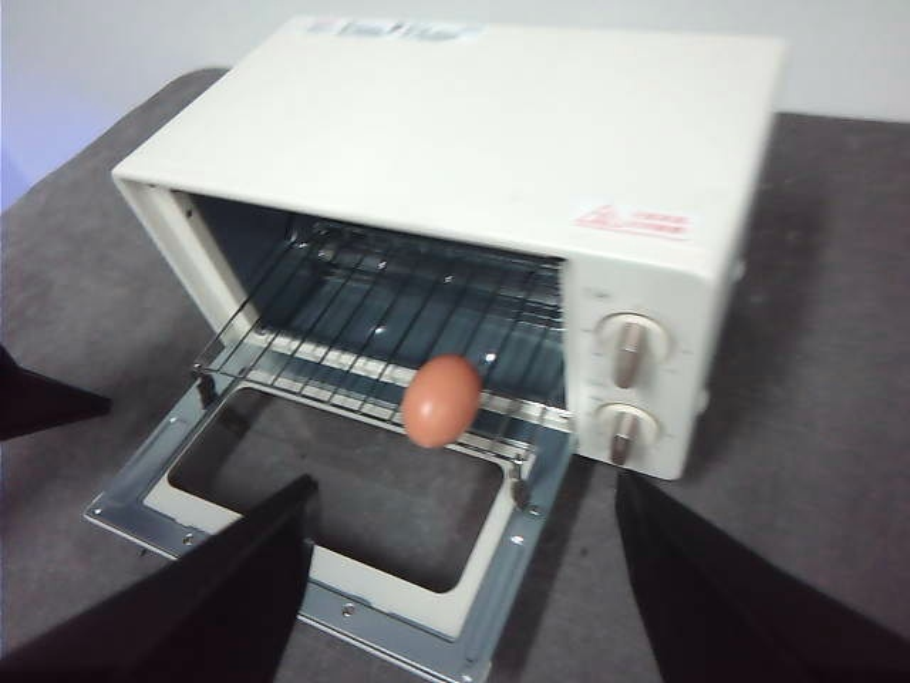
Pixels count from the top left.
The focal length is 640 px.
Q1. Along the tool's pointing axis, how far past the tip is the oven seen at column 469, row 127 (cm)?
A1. 27.9 cm.

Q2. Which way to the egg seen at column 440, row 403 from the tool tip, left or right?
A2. Left.

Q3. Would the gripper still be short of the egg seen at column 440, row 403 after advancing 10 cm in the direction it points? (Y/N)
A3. Y.

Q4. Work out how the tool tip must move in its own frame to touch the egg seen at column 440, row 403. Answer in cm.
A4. Left 1.6 cm; down 9.6 cm; forward 22.8 cm.

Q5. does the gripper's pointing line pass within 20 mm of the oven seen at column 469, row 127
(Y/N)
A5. N.

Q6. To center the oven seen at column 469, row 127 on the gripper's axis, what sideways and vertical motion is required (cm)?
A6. Right 0.2 cm; up 5.3 cm.

